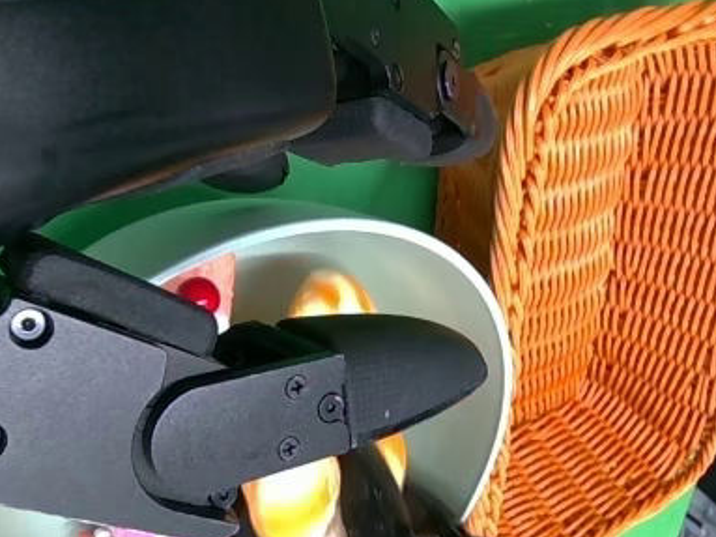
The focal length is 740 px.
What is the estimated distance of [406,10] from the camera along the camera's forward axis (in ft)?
0.47

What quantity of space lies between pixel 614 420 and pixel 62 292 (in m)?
0.41

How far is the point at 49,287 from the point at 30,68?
1.40 inches

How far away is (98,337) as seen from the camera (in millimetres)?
100

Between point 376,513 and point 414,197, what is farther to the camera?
point 414,197

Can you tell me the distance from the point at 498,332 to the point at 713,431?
227 millimetres

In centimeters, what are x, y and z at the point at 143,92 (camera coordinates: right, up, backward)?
(-2.3, 1.9, -7.9)

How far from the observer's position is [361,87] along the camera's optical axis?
0.14 metres

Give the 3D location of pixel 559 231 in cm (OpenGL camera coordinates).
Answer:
(10.5, 1.9, -38.5)

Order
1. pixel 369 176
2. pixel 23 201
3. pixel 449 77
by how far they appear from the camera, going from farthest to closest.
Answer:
pixel 369 176
pixel 449 77
pixel 23 201

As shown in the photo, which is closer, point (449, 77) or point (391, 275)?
point (449, 77)

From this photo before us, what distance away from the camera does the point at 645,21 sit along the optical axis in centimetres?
24.3

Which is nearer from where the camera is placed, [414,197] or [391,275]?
[391,275]

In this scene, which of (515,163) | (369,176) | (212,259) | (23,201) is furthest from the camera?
(369,176)

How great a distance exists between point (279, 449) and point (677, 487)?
1.235ft

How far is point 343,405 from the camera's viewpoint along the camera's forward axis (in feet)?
0.41

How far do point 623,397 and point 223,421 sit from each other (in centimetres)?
38.9

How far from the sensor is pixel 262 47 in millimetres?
90

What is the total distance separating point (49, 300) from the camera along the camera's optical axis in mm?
98

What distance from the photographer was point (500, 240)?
0.854ft

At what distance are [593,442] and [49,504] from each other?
1.297ft

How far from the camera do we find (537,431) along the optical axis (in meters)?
0.44

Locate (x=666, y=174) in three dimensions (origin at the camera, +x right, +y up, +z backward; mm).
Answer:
(161, 48, -387)
